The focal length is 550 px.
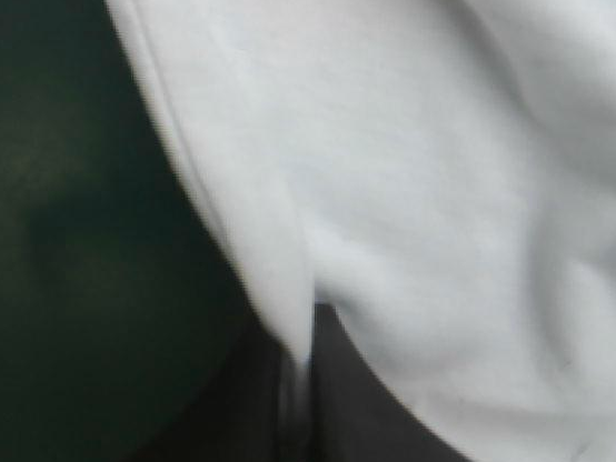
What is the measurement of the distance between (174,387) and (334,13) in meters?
0.087

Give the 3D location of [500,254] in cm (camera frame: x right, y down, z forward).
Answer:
(4.2, 0.5, 12.3)

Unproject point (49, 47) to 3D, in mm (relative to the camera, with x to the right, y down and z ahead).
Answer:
(-46, -33, 96)

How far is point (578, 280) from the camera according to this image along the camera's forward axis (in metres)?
0.124

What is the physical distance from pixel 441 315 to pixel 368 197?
1.25 inches

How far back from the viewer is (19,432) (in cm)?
12.7

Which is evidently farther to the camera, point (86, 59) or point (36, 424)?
point (36, 424)

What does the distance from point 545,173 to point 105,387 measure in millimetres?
106

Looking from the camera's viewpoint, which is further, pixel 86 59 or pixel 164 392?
pixel 164 392

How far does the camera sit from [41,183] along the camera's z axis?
10.5cm

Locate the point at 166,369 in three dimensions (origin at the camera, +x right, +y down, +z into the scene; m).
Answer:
(-0.031, 0.031, 0.124)

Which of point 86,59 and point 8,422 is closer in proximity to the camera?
point 86,59

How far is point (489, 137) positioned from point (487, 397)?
61mm

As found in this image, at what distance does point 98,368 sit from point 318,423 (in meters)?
0.063

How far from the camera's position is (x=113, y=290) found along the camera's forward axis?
0.115 metres

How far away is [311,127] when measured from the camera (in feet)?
0.358

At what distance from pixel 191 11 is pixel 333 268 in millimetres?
58

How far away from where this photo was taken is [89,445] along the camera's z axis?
0.130m

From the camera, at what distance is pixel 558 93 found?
10.9cm

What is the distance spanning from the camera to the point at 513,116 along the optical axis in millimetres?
113

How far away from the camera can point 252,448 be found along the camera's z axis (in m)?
0.069
